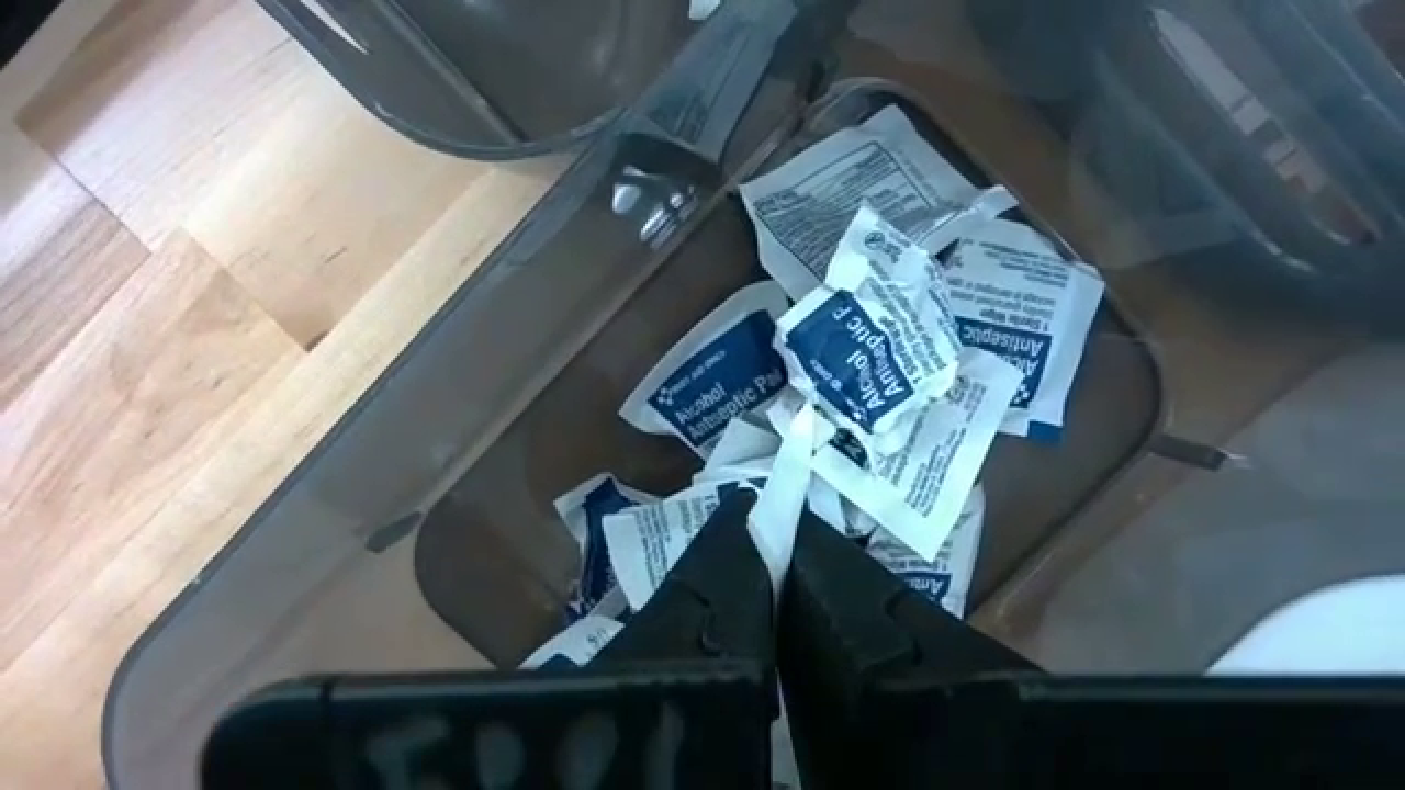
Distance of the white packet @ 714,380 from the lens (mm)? 171
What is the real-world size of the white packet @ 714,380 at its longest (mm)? 42
